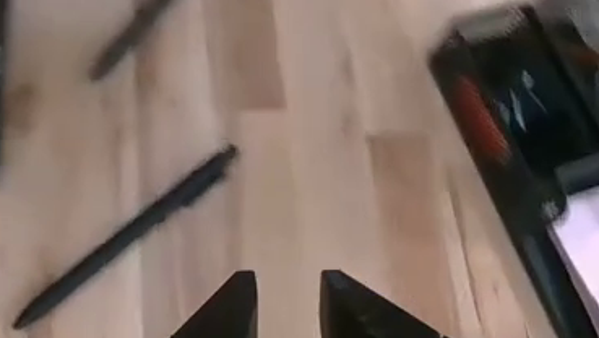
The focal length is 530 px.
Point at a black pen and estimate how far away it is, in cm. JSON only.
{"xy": [205, 176], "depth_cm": 28.7}
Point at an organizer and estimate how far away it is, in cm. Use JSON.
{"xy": [551, 38], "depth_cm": 29.5}
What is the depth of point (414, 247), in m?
0.287
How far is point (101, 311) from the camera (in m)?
0.262
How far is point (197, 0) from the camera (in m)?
0.324
